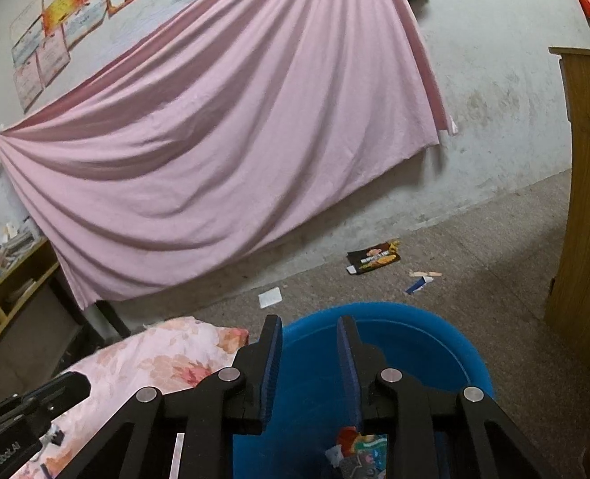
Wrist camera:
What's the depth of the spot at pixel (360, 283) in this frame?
1030 millimetres.

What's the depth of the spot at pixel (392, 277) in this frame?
991 millimetres.

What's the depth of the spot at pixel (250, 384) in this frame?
76 millimetres.

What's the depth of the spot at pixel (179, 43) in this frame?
730 millimetres.

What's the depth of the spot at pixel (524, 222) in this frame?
904 millimetres.

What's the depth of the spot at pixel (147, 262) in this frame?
1020 millimetres.

